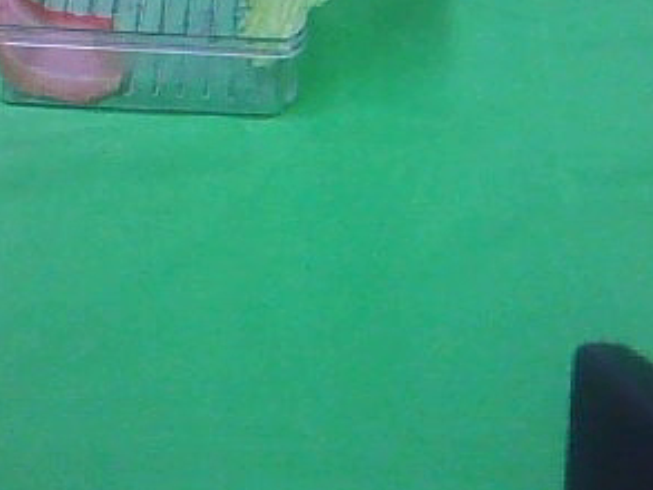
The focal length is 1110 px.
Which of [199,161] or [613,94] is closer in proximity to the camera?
[199,161]

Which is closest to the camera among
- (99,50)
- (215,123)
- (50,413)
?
(50,413)

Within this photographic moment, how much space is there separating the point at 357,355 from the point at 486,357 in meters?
0.045

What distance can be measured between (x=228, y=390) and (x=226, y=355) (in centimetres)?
1.4

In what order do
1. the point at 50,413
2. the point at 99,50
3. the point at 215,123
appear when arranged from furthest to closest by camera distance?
the point at 215,123 > the point at 99,50 > the point at 50,413

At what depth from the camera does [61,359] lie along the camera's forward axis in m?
0.386

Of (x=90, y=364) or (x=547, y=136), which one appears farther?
(x=547, y=136)

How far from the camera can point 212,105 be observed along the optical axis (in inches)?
17.80

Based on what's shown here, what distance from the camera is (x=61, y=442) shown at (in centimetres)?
37.0

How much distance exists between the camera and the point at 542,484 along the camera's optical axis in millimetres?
378

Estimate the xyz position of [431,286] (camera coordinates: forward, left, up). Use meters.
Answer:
(0.418, -0.038, -0.015)

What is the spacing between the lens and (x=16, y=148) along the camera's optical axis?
43.6 centimetres

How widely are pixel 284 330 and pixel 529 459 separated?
3.64 inches

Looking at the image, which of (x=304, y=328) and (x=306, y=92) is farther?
(x=306, y=92)

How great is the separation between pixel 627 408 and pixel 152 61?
34.2 cm

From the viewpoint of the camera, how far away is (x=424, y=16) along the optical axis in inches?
19.64

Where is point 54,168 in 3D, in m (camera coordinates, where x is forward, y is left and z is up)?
(0.432, 0.107, 0.030)

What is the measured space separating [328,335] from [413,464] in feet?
0.176

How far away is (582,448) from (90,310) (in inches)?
11.75

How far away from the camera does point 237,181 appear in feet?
1.431

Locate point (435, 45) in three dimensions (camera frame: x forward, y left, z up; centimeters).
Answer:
(48.9, -4.8, 8.8)

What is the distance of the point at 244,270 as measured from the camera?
1.357 feet

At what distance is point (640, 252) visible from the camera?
43.5cm
